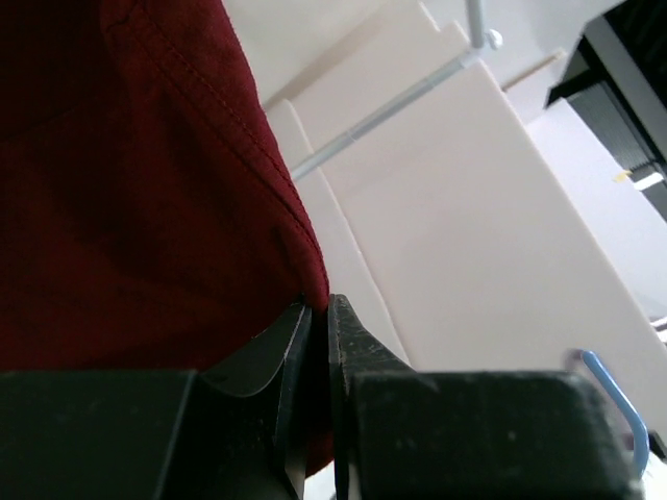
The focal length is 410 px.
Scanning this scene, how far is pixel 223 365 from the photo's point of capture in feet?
0.268

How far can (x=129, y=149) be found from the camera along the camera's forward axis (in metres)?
0.150

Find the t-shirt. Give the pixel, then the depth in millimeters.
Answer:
[156, 188], 150 millimeters

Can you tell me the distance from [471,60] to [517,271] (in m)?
0.362

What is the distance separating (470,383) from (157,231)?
14.4cm

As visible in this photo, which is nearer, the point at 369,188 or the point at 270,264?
the point at 270,264

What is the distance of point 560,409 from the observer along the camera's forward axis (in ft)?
0.103

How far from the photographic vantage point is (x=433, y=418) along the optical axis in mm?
31

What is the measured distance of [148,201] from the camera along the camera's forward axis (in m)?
0.151

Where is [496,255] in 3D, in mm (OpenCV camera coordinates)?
(290, 0, 738)

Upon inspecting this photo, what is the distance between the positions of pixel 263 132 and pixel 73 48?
87 mm

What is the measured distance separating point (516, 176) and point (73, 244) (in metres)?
0.725

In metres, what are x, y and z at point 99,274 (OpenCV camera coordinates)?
(-0.093, 0.007, 0.158)

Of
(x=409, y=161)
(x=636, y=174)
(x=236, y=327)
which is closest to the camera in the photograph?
(x=236, y=327)

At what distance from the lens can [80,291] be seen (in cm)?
15.8

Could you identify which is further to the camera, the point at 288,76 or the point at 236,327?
the point at 288,76

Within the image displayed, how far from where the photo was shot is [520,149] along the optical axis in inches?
28.61

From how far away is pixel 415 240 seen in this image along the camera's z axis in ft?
2.607
